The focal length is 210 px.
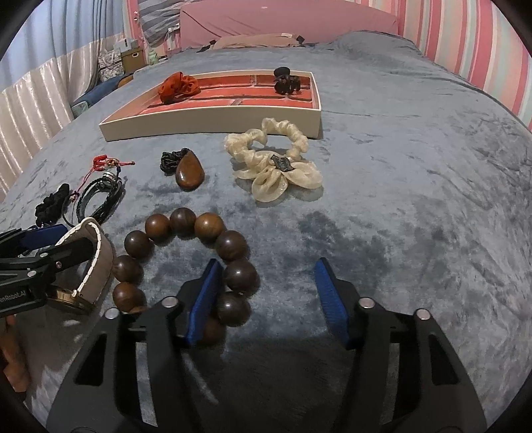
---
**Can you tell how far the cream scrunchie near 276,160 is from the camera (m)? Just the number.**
0.154

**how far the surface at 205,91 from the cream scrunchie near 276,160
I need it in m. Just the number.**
0.320

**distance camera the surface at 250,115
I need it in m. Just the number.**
0.203

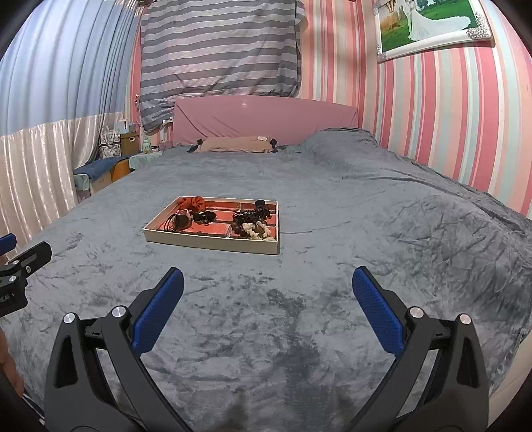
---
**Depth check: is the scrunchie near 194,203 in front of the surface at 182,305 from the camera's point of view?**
No

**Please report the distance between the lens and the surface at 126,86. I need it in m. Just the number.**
1.713

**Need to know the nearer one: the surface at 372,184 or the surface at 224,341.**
surface at 224,341

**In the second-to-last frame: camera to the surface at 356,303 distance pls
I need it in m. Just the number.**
0.073

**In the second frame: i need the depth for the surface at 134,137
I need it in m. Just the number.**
1.928

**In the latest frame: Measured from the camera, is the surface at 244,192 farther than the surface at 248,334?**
Yes

